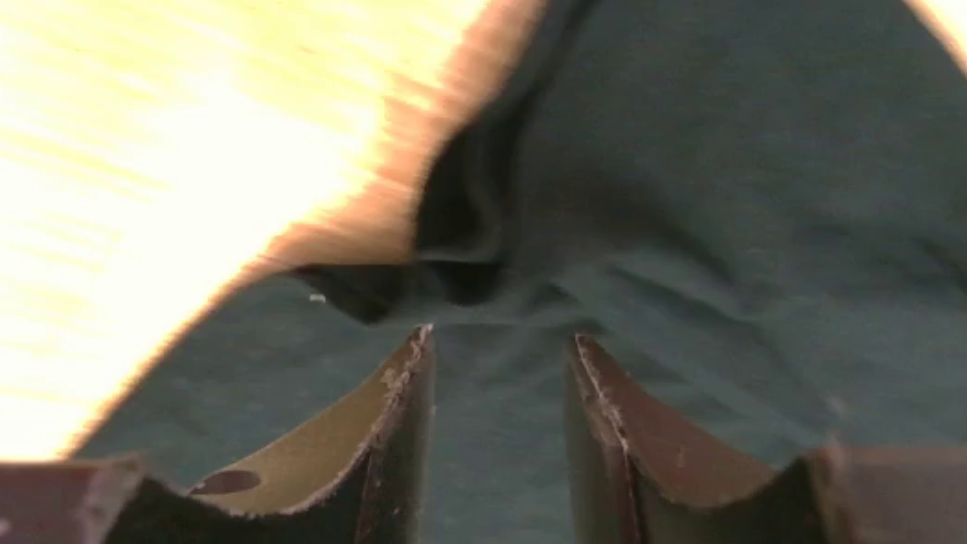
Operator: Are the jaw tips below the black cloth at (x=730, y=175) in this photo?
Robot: yes
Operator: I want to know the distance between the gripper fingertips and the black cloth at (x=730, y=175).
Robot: 3.3 in
